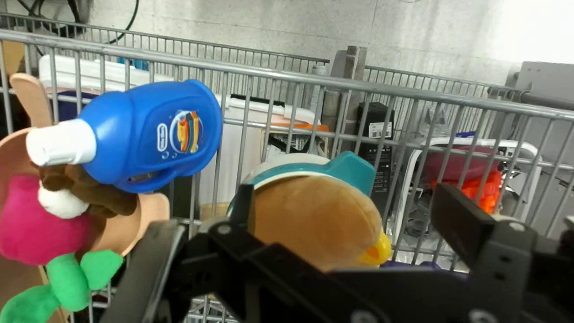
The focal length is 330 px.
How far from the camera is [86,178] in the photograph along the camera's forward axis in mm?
211

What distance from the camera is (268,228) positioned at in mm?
227

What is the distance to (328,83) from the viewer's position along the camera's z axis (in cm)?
26.6

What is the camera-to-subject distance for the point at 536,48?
948 millimetres

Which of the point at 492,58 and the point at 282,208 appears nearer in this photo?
the point at 282,208

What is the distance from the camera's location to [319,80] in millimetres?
266

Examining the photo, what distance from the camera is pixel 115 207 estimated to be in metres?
0.241

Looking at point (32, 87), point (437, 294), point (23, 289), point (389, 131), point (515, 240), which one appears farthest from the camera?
point (389, 131)

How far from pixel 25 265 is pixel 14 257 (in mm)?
77

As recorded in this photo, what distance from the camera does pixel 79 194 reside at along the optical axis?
22.7 cm

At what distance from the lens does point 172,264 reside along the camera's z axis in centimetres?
9.7

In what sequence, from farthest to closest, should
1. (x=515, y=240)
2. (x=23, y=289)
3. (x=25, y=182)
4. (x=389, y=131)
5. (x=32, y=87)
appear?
(x=389, y=131) > (x=23, y=289) > (x=25, y=182) > (x=32, y=87) > (x=515, y=240)

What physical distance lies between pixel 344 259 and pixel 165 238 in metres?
0.129

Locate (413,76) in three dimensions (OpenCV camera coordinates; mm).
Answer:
(334, -224, 863)

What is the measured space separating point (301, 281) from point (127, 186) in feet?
0.555

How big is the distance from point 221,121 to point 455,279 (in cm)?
20.0

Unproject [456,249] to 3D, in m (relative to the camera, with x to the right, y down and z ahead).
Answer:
(0.072, 0.037, 0.140)

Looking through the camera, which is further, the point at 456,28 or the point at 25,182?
the point at 456,28

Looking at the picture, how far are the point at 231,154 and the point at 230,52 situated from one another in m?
0.293

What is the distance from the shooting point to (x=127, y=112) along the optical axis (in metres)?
0.192

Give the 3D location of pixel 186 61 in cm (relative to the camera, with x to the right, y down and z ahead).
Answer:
(-8.0, -8.0, 26.2)

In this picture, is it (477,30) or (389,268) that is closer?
(389,268)

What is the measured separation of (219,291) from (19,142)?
0.216m
